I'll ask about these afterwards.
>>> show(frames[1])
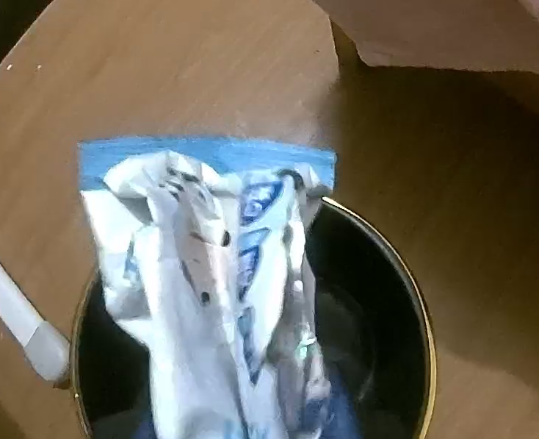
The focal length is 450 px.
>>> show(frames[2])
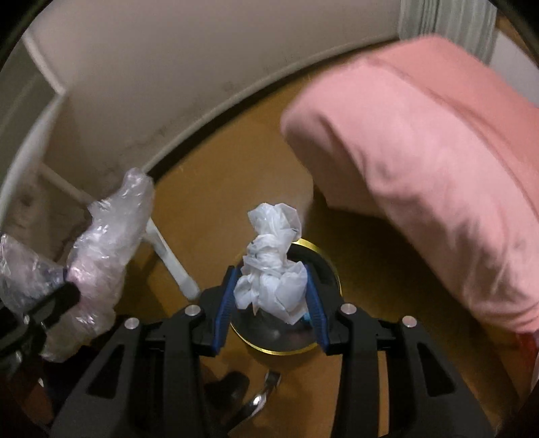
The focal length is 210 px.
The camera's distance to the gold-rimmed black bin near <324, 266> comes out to 42.9 cm.
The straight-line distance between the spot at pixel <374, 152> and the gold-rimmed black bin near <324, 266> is 25.7 cm.
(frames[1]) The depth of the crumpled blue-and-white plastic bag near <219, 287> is 9.4 cm.
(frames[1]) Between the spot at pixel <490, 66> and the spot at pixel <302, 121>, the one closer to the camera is the spot at pixel <490, 66>.
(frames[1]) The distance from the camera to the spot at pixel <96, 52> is 68.9 cm.
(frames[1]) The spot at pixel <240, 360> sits 8.7 cm from the camera.
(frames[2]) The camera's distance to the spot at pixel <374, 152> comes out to 29.3 cm.
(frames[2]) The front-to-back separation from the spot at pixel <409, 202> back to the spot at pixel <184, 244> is 48.3 cm.
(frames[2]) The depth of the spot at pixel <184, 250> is 75.3 cm.
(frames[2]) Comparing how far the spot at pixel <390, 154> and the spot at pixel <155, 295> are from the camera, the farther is the spot at pixel <155, 295>.
